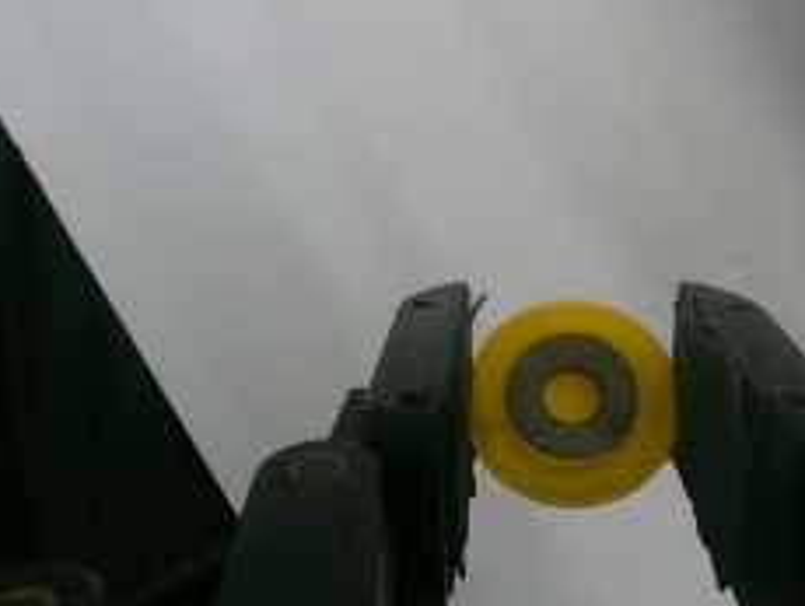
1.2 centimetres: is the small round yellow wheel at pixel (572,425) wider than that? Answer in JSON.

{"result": true}

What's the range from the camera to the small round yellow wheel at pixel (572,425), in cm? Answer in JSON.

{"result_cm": 8.9}

